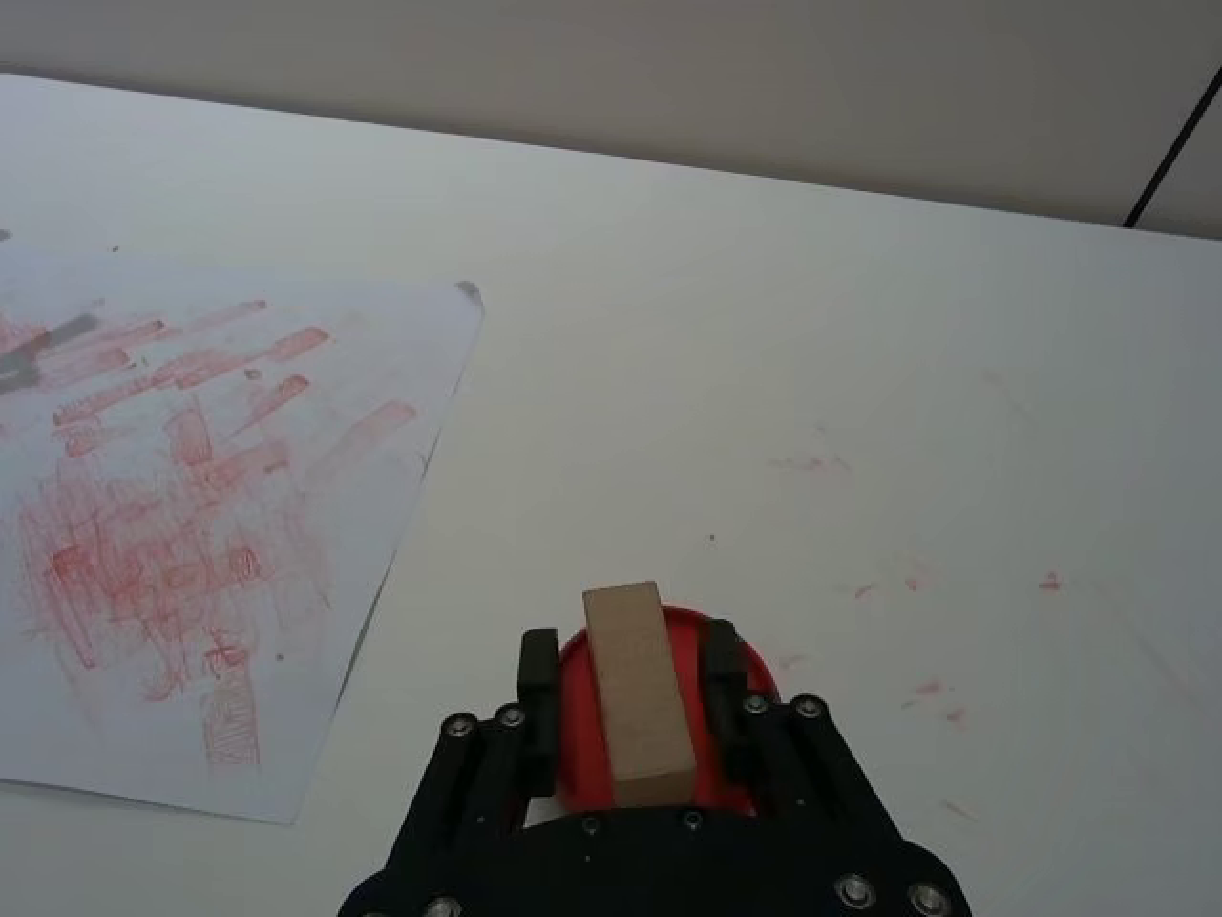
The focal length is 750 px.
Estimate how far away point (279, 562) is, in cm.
23.8
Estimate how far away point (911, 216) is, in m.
0.36
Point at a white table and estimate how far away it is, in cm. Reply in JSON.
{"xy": [917, 344], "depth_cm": 30.8}
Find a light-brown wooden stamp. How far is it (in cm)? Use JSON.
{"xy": [634, 694], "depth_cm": 16.1}
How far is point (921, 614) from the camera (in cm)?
23.2
